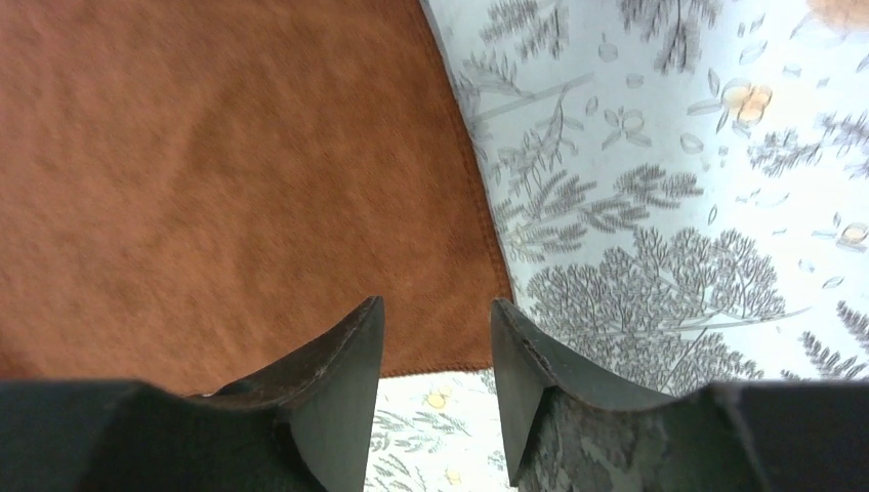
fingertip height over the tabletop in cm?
7.9 centimetres
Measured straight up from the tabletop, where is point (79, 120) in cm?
0.0 centimetres
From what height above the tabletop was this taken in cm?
20.3 centimetres
